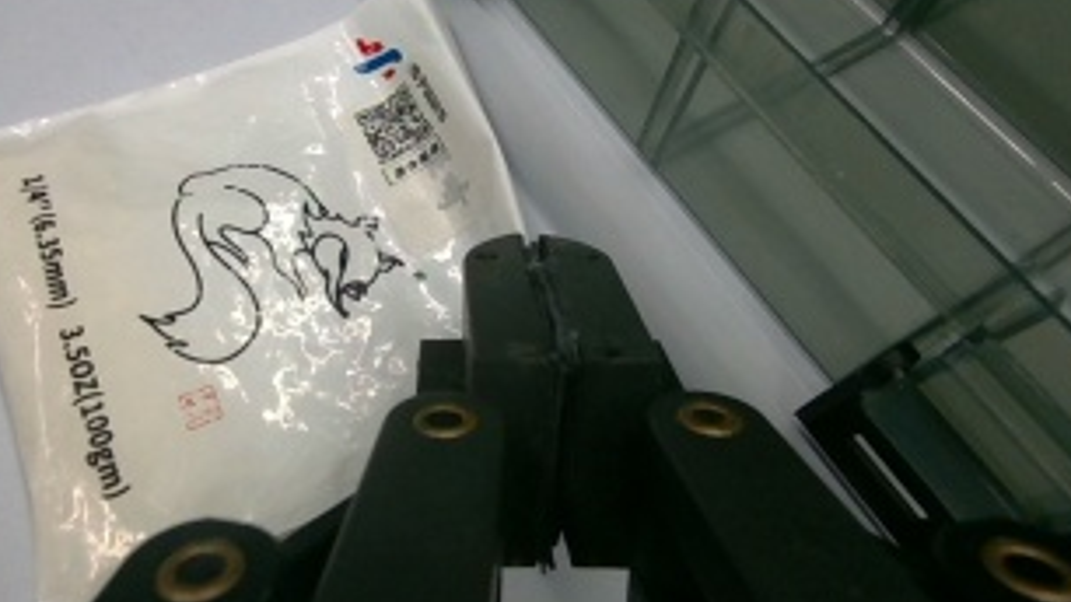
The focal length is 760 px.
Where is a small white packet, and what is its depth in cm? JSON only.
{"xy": [222, 225], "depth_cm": 12.1}
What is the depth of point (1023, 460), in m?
0.079
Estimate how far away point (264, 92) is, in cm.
13.4
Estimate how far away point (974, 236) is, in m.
0.079
